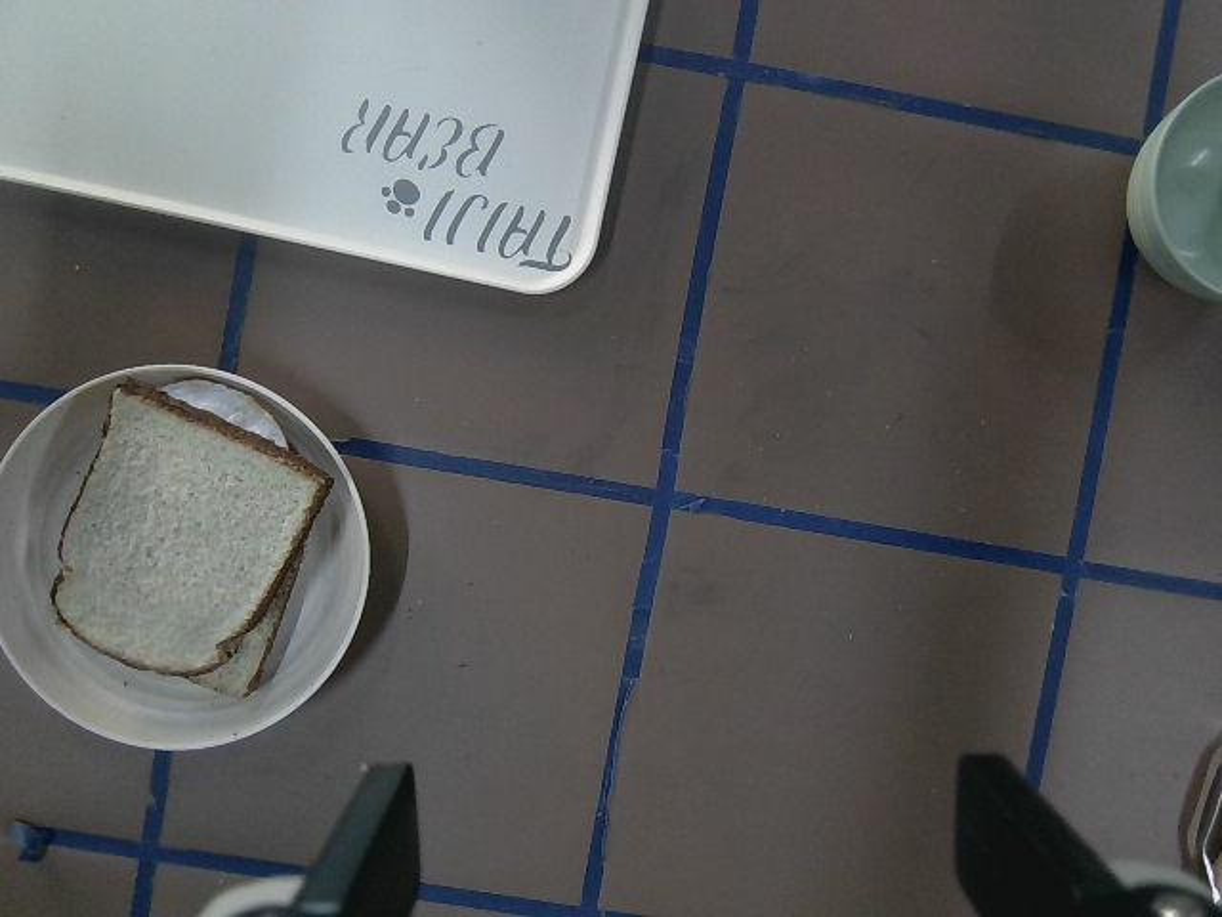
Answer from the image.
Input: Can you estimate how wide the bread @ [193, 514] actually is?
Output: 10.8 cm
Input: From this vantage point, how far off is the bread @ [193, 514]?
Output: 43.9 cm
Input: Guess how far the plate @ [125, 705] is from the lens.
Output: 47.4 cm
